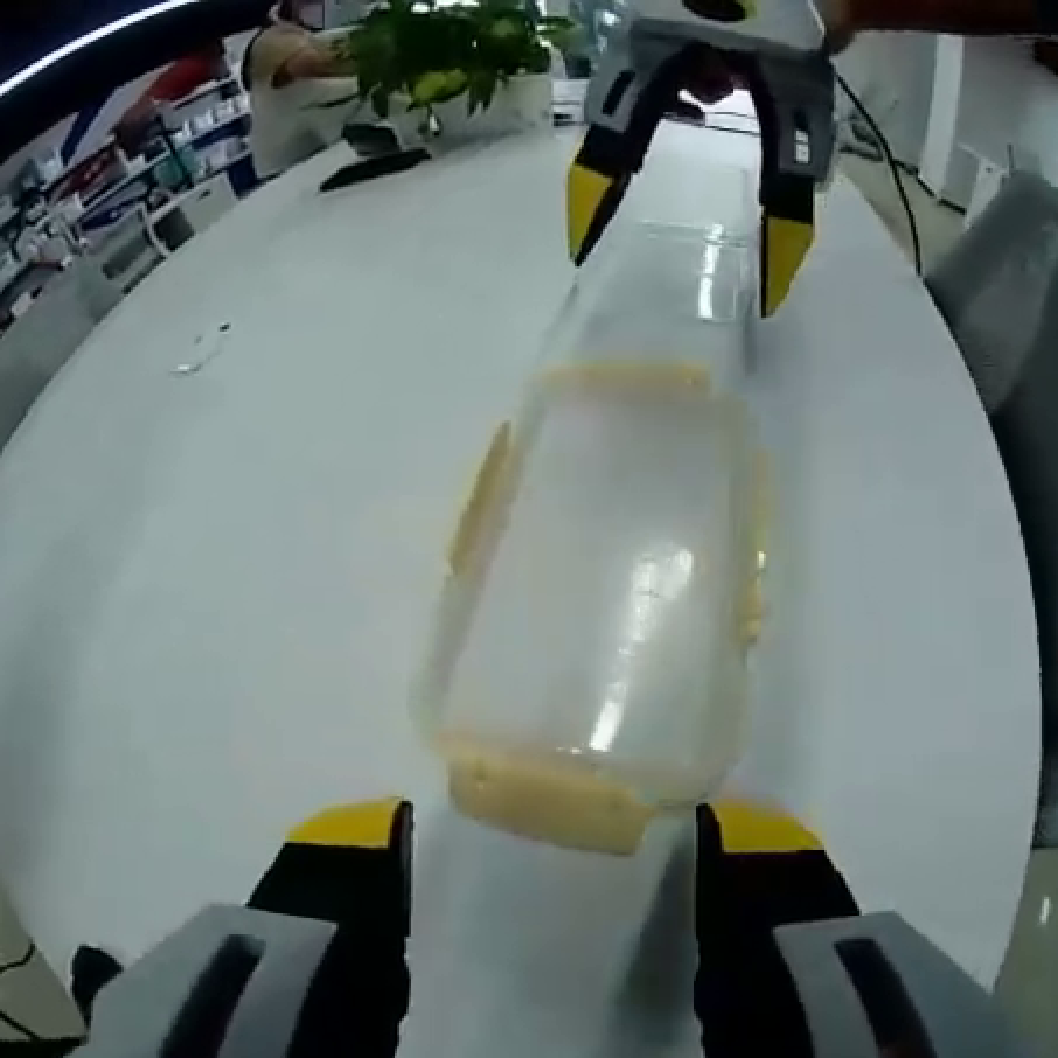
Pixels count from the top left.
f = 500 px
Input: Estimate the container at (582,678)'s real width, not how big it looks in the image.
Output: 4.7 in.
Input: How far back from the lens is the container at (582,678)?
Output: 6.5 in.
